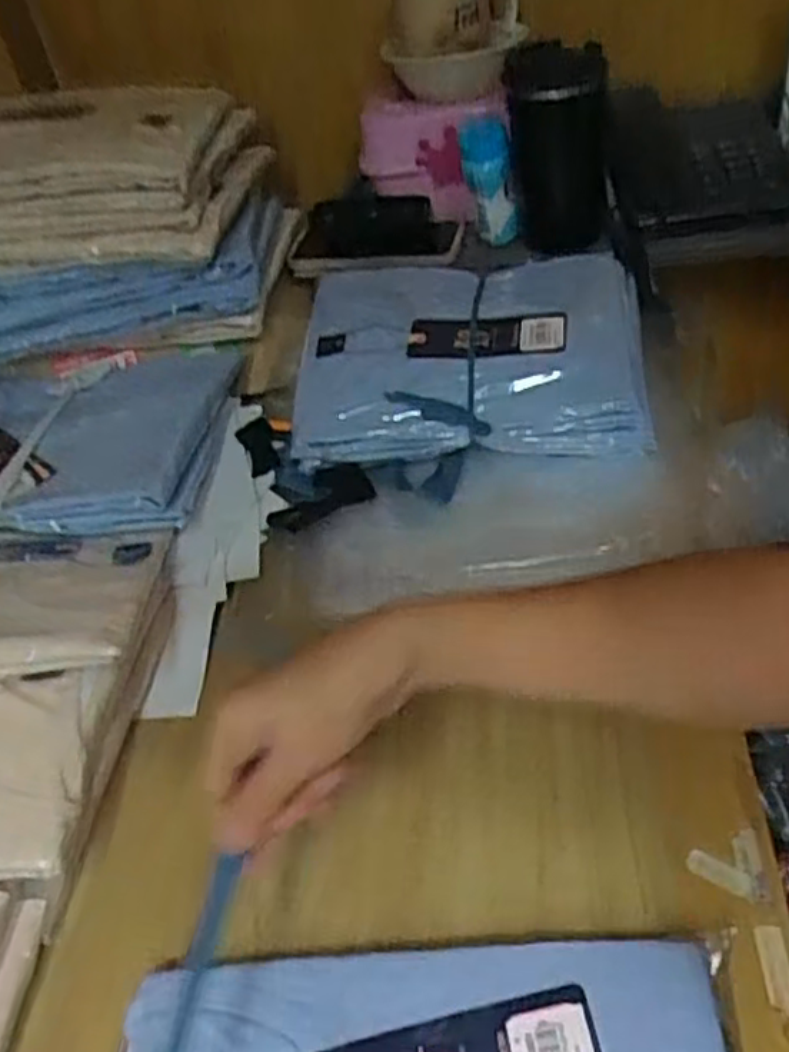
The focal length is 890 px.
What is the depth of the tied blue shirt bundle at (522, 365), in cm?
70.6
